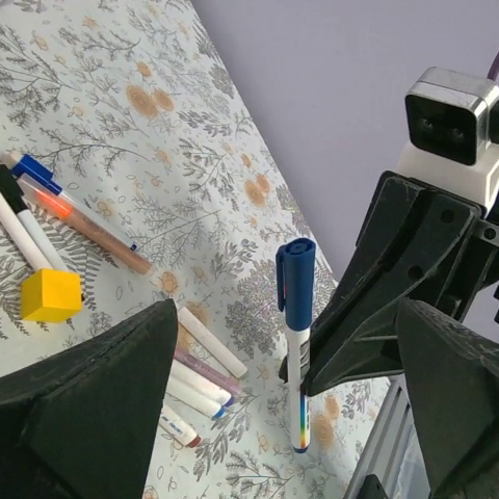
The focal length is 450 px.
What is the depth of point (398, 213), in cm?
24.1
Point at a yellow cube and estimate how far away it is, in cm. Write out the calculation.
Pixel: (51, 286)
Edges: (51, 269), (51, 321)
Span in the image = 321 - 269 = 52 px
Real span ~ 3.3 cm
Distance from the camera = focal length * real span / span in the image = 450 * 3.3 / 52 = 28.6 cm
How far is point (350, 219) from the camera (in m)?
0.695
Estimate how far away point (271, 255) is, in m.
0.566
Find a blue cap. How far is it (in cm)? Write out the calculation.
Pixel: (296, 254)
Edges: (277, 284), (313, 284)
Span in the image = 313 - 277 = 36 px
Real span ~ 1.4 cm
Distance from the camera = focal length * real span / span in the image = 450 * 1.4 / 36 = 17.5 cm
